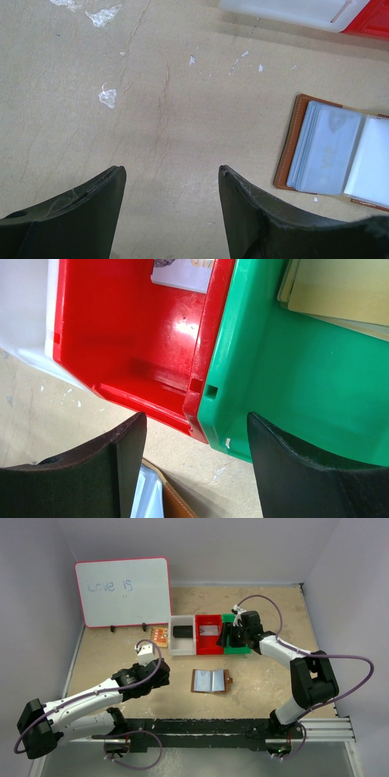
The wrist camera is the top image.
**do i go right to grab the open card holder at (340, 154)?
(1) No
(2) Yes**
(2) Yes

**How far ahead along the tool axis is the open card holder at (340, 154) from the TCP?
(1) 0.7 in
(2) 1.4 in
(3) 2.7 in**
(3) 2.7 in

